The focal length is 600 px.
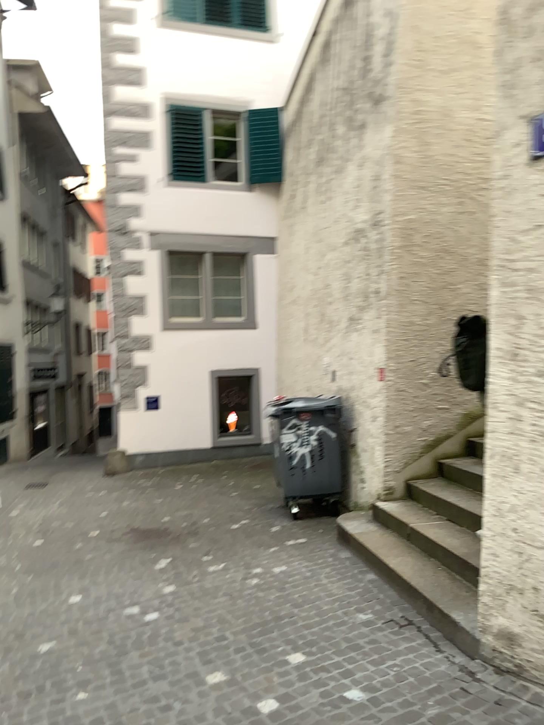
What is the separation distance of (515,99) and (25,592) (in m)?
4.97

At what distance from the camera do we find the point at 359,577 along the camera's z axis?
458 cm

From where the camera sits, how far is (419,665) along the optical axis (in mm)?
3223

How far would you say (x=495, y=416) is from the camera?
315 cm

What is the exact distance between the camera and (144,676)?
11.2 feet

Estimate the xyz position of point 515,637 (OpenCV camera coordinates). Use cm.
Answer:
(120, 137, 297)

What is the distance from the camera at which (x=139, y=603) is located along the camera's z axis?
4.47 m

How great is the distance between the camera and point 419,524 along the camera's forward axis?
4.89 meters

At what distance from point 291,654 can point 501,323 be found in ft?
7.24

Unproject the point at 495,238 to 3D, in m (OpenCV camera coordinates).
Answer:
(1.16, -0.64, 3.14)

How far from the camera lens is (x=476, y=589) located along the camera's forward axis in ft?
12.3

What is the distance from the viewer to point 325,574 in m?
4.68

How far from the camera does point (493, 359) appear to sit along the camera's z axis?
124 inches

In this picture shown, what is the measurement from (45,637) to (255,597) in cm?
144

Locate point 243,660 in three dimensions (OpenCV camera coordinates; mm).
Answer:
(-170, 1730, 3477)
